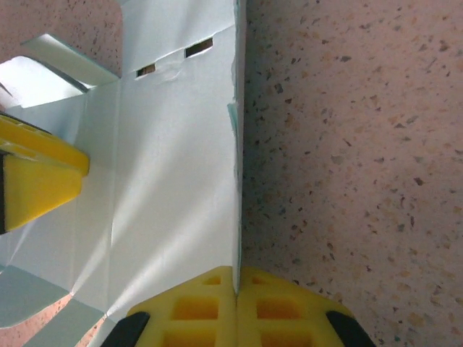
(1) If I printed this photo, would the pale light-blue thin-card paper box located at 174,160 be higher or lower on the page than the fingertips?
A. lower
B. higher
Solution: B. higher
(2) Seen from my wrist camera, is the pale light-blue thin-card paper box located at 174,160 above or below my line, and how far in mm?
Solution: up by 15 millimeters
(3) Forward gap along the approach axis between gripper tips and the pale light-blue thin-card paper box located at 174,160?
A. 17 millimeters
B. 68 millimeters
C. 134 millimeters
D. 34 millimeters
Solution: B. 68 millimeters
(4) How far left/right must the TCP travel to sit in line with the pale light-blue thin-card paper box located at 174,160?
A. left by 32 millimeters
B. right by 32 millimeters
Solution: A. left by 32 millimeters
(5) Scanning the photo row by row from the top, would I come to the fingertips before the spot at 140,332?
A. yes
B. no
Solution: A. yes
